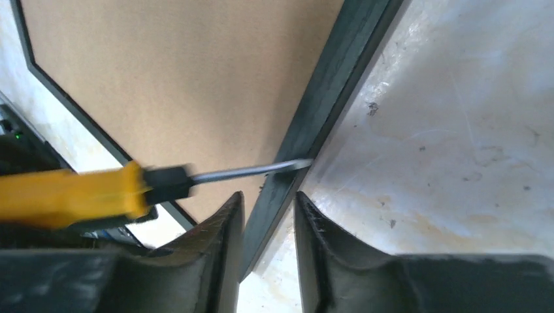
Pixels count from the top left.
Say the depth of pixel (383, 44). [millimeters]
Roughly 108 millimeters
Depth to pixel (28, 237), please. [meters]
Roughly 0.083 meters
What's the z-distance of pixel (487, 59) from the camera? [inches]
Roughly 3.6 inches
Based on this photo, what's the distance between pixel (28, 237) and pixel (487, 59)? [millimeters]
Roughly 154 millimeters
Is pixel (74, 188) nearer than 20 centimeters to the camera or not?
Yes
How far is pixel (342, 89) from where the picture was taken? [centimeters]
Roughly 11.4 centimeters
